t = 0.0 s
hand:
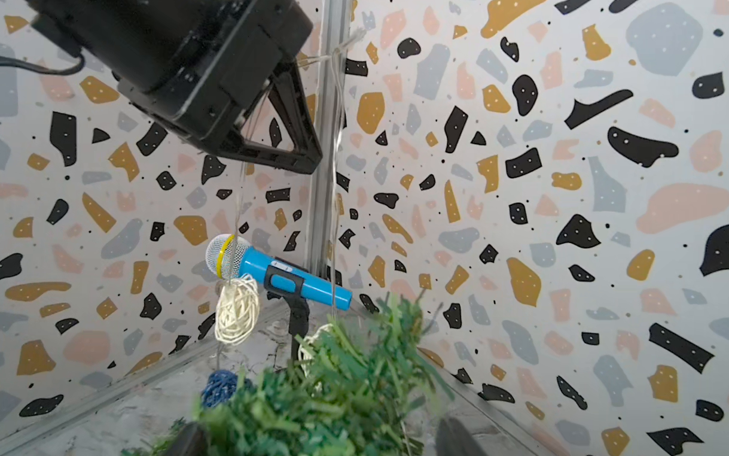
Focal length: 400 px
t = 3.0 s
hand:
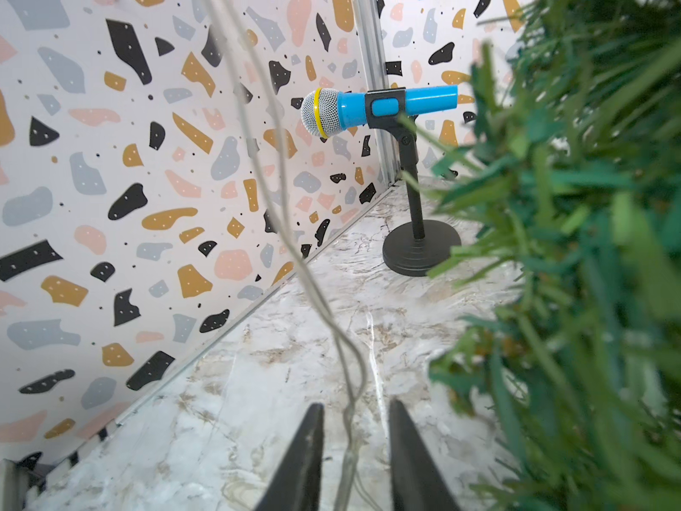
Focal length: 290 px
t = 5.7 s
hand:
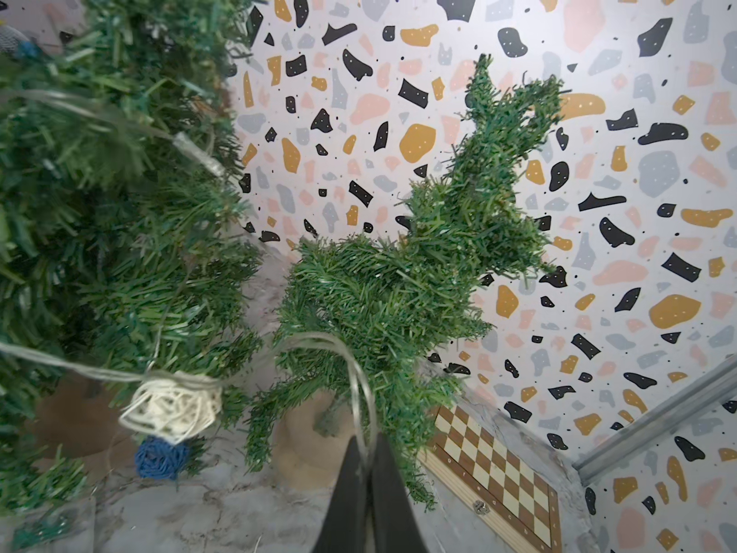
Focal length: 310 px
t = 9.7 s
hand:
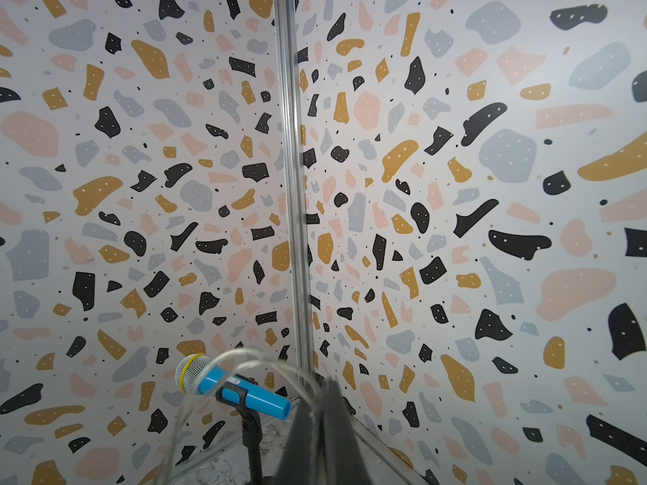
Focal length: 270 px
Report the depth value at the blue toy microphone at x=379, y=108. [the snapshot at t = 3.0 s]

About 12.5 in

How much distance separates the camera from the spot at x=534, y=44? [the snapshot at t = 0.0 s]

About 18.6 in

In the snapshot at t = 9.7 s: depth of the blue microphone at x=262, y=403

About 13.4 in

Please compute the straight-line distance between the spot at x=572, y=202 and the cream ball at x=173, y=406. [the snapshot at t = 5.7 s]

About 22.7 in

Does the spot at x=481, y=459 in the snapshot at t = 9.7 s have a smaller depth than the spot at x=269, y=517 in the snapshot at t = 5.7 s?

No

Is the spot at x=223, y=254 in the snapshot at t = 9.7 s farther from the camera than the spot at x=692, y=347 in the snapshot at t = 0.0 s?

Yes

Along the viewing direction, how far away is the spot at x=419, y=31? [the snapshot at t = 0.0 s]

About 21.9 in

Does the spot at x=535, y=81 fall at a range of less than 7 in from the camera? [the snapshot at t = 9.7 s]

No

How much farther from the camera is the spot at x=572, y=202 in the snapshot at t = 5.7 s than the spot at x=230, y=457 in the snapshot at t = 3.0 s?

9.0 in

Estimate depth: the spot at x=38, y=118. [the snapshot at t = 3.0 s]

About 12.1 in

